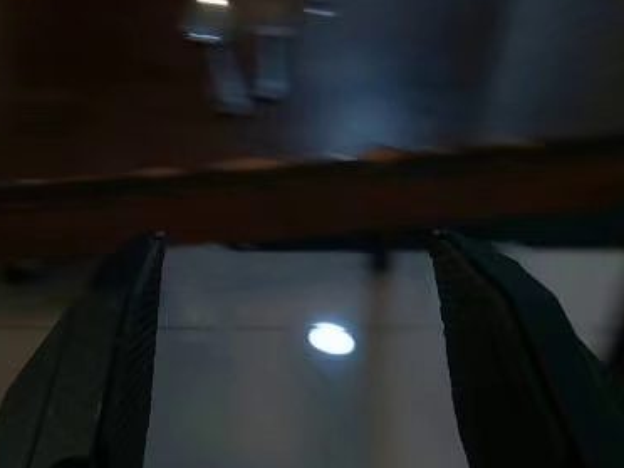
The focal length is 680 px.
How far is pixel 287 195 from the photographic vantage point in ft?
1.336

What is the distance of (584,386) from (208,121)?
0.375 metres

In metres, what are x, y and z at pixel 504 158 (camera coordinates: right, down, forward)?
(0.114, -0.046, 0.423)

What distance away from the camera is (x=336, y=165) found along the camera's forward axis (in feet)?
1.318

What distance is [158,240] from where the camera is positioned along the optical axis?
107 millimetres

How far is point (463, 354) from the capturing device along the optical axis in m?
0.101

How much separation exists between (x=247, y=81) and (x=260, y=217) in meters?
0.121

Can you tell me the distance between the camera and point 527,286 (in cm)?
9.3

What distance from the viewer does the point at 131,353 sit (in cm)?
8.4

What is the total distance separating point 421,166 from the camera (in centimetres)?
41.4

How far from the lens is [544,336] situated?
0.085m

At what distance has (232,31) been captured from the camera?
556 millimetres

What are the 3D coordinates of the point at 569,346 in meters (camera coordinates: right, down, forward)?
(0.029, 0.013, 0.085)

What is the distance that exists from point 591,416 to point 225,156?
1.097 feet

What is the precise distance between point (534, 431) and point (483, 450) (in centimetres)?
1.5

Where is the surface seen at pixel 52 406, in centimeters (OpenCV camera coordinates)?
(-2.8, 1.9, 7.2)
